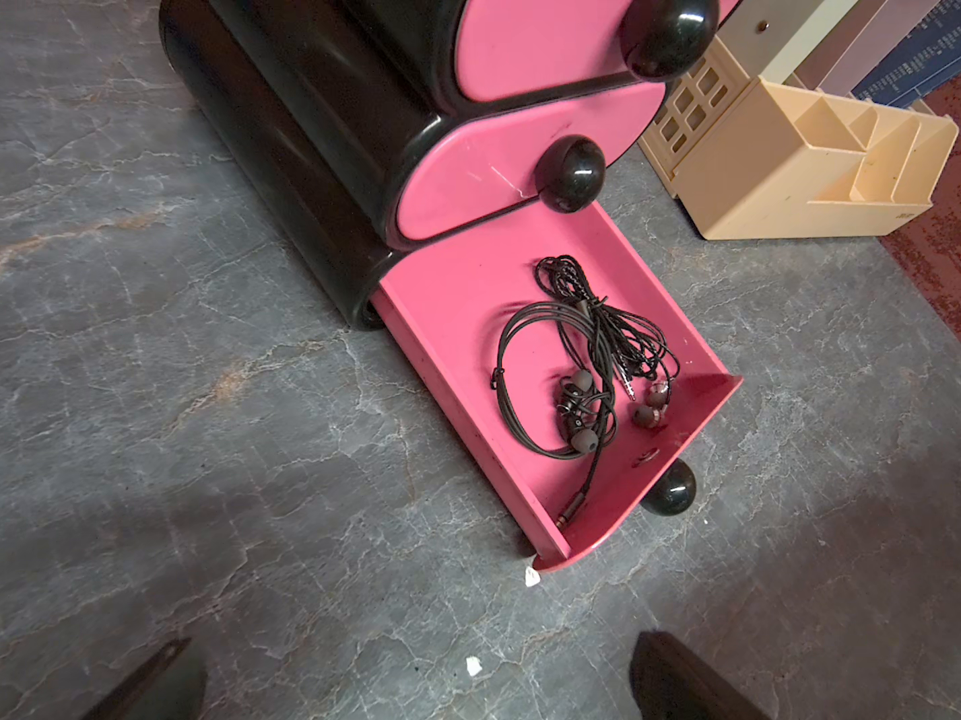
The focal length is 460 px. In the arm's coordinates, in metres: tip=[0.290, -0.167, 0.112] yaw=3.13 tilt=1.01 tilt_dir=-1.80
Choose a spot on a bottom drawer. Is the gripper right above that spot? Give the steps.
Bottom drawer: at (454, 290)
Spot straight below the gripper: (339, 661)
Gap right in the picture ≈ 0.049 m
Gap up in the picture ≈ 0.178 m
Picture right, in the arm's axes = (cos(yaw), sin(yaw)) = (cos(3.13), sin(3.13)) = (-1.000, 0.012)
Picture up, in the arm's axes = (-sin(yaw), cos(yaw)) = (-0.012, -1.000)
Move = gap right × picture right + gap up × picture up = 0.049 × (-1.000, 0.012) + 0.178 × (-0.012, -1.000) = (-0.051, -0.177) m
Target = tip + move = (0.290, -0.167) + (-0.051, -0.177) = (0.239, -0.344) m
Length of the move = √((-0.051)² + (-0.177)²) = 0.184 m
Lined up (within 0.02 m)? 0.184 ≥ 0.02, so no
